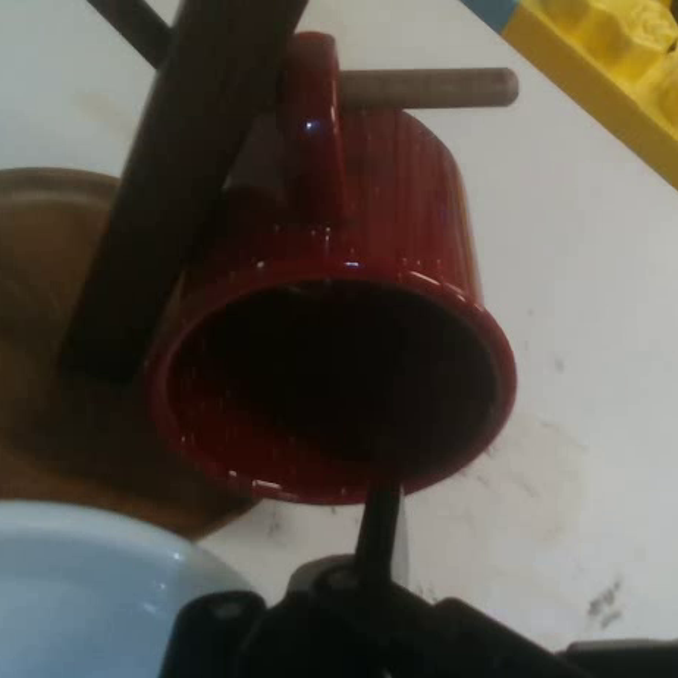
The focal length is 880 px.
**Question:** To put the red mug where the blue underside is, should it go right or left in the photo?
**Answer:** Left

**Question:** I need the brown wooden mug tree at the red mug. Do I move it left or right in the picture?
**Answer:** Right

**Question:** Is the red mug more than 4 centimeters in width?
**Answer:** Yes

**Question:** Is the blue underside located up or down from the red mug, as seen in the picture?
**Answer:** Down

